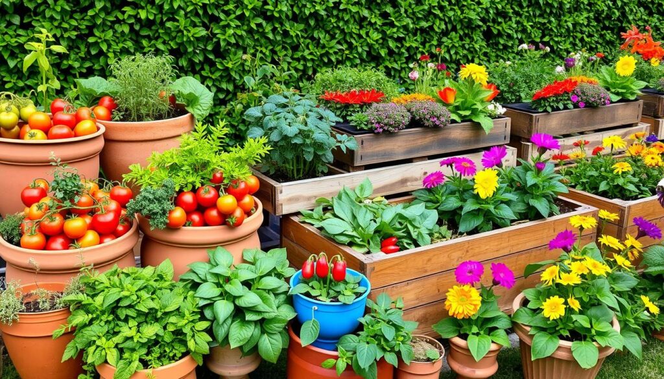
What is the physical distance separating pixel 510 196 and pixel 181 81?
6.29ft

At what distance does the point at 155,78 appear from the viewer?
338 cm

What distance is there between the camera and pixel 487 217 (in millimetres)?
3393

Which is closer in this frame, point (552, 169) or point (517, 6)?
point (552, 169)

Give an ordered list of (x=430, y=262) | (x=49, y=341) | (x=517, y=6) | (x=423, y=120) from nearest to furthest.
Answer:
(x=49, y=341), (x=430, y=262), (x=423, y=120), (x=517, y=6)

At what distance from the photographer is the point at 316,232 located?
126 inches

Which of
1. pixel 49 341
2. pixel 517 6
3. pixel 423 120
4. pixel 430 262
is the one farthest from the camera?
pixel 517 6

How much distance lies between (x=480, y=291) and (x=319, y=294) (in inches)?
34.9

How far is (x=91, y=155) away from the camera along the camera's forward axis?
10.1 feet

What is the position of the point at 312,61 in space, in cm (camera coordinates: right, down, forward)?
(-14, -91, 448)

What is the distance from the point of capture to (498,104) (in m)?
4.18

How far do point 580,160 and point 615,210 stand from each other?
21.2 inches

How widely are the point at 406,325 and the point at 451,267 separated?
588mm

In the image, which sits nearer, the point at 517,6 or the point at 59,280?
the point at 59,280

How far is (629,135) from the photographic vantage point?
191 inches

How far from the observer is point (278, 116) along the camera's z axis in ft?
11.0

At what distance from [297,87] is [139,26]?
1.19m

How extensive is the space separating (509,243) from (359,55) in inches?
79.3

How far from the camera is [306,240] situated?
3283mm

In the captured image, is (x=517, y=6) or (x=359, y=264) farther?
(x=517, y=6)

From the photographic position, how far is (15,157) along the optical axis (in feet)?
9.63

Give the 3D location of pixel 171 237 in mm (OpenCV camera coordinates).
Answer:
(-722, 216, 2832)

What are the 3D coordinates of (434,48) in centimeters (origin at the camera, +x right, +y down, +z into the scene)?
(83, -114, 506)
